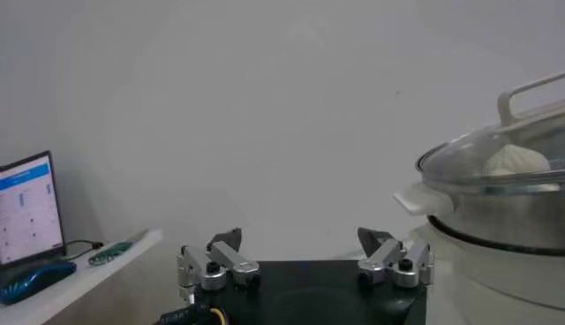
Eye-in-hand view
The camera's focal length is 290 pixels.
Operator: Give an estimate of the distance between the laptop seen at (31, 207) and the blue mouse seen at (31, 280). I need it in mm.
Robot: 311 millimetres
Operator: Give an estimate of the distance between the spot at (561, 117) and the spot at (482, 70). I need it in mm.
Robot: 231 millimetres
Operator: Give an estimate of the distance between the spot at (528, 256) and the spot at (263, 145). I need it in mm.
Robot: 513 millimetres
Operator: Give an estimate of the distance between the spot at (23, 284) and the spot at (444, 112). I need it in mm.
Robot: 816 millimetres
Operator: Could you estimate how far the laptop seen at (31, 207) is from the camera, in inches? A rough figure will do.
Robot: 26 inches
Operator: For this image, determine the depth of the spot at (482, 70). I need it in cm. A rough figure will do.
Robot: 60 centimetres
